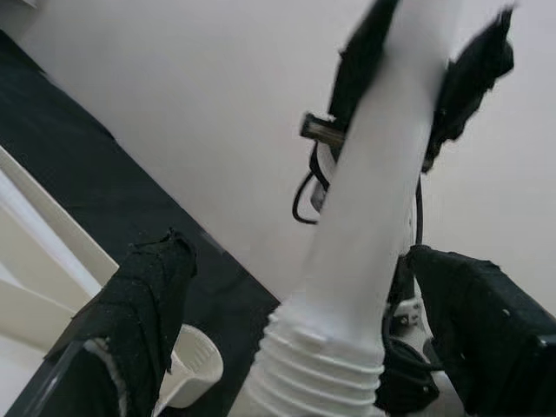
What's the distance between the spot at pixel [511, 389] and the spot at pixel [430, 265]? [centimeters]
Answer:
3.6
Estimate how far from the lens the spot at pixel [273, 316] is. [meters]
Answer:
0.159
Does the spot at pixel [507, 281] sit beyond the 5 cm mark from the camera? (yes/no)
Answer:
Yes
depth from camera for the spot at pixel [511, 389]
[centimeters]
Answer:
6.5
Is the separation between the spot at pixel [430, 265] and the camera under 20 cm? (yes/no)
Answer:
Yes
